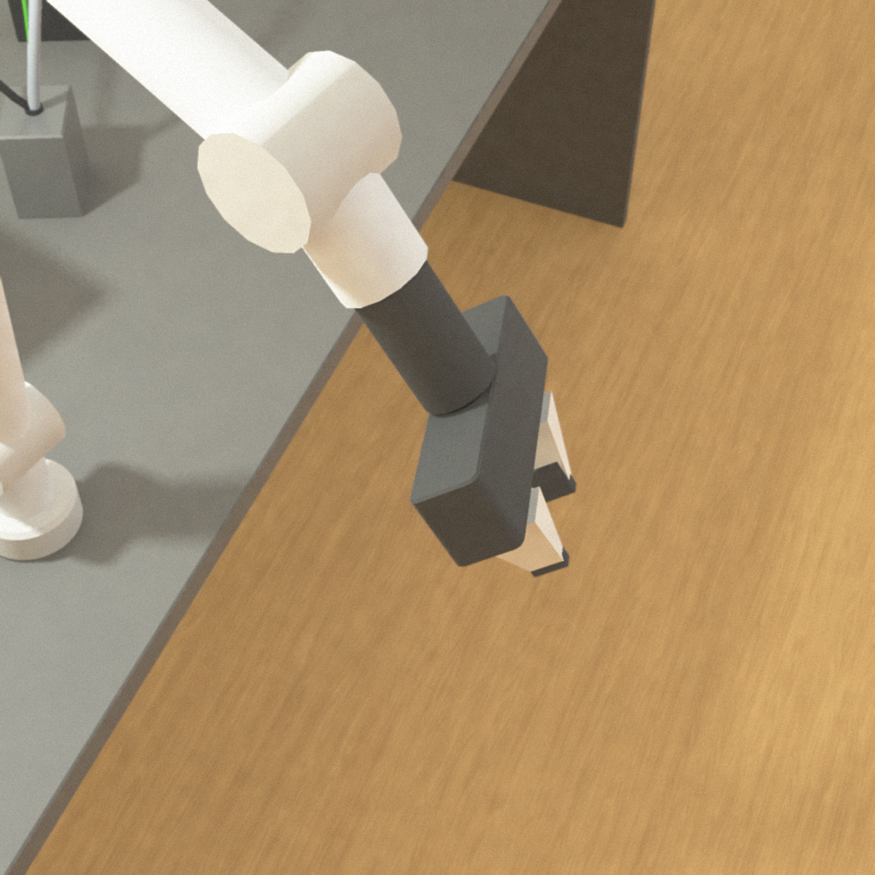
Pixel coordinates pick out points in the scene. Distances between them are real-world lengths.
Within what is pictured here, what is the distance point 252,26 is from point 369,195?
104.0cm

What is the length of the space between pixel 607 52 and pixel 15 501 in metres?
1.367

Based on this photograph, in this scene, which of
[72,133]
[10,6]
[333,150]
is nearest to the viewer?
[333,150]

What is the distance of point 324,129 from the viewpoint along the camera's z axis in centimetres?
64.2

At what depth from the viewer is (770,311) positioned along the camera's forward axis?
236.6 cm

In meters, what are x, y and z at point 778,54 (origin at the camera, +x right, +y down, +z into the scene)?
(0.619, -0.696, 2.776)

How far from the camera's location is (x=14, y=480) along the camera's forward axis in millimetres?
1125

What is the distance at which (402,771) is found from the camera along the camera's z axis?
1871 mm

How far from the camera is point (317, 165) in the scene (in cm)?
63.8

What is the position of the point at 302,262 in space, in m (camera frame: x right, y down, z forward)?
(-0.125, -0.162, 1.410)

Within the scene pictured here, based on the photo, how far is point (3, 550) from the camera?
118.8cm

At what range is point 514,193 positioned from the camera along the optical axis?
252.2cm

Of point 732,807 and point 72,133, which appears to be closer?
point 72,133

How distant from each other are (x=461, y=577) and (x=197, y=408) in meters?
0.818

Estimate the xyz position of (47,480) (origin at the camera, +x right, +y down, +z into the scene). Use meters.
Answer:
(-0.300, 0.033, 1.176)

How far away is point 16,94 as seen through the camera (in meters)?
1.372

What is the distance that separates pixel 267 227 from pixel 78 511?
1.973 ft

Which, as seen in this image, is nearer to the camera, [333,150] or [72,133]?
[333,150]

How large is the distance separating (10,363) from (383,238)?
47.0 cm

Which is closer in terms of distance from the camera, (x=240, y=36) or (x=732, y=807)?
(x=240, y=36)

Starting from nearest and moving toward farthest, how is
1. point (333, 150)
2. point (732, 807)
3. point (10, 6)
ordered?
point (333, 150)
point (10, 6)
point (732, 807)

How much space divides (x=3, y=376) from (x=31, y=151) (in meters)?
0.397

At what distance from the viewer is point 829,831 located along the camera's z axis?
5.982ft
